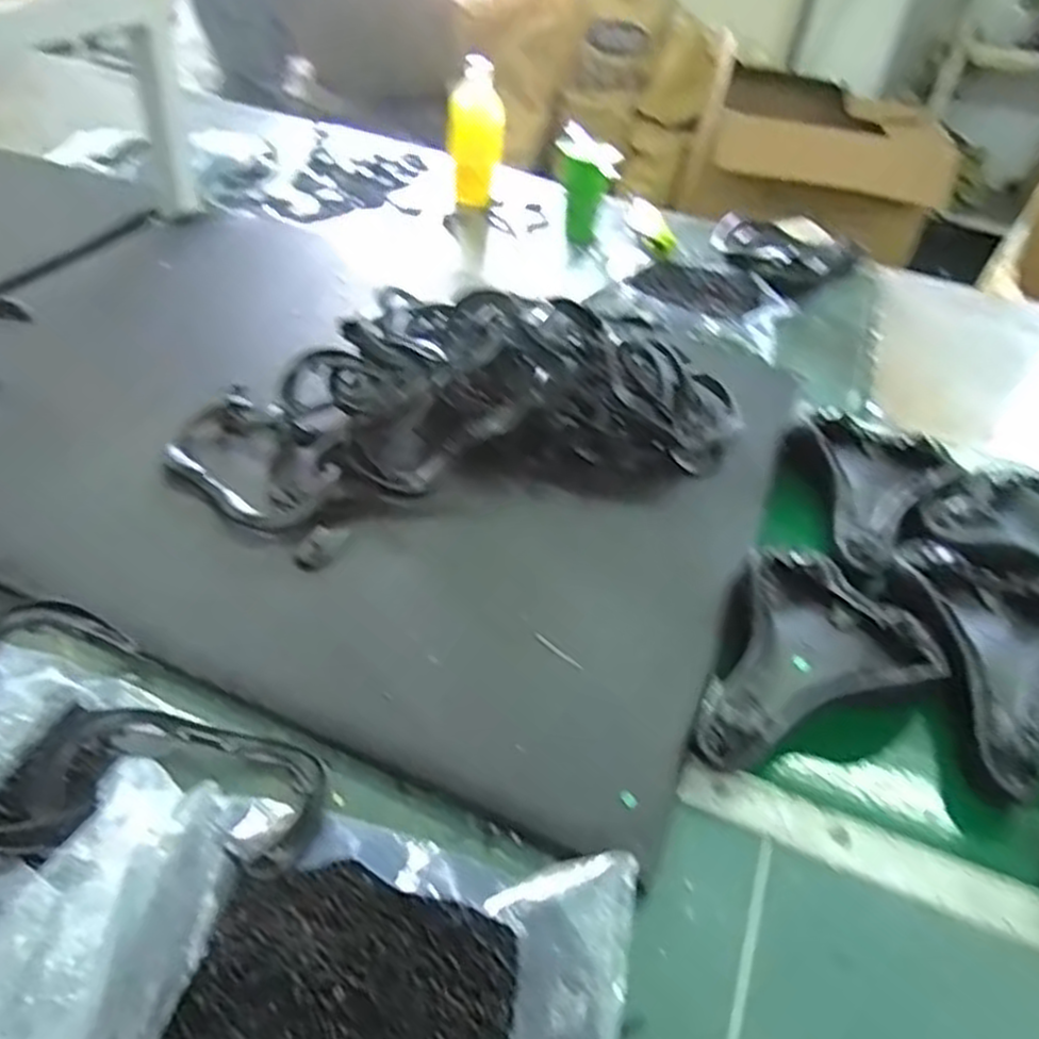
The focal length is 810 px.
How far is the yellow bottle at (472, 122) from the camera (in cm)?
134.3
